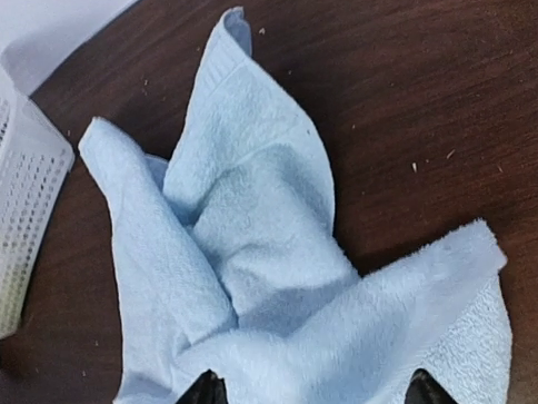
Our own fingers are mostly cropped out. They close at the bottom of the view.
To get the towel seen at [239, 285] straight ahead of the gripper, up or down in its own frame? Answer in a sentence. The gripper should go down.
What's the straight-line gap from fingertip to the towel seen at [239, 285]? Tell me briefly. 15.2 centimeters from the fingertips.
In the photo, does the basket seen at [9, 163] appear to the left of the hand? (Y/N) Y
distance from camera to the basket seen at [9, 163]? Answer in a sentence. It's roughly 28.5 centimeters from the lens.
